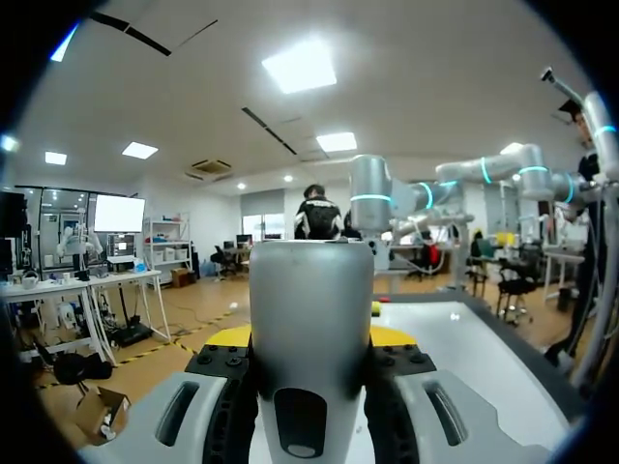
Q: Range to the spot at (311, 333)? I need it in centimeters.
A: 6.7 centimeters
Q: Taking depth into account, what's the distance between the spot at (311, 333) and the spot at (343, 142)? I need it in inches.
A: 140.7 inches
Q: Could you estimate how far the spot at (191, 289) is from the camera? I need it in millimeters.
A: 3518 millimeters
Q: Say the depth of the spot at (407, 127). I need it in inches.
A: 100.3 inches
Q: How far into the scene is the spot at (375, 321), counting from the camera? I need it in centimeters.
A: 56.0 centimeters
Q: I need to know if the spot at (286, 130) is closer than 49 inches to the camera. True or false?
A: false
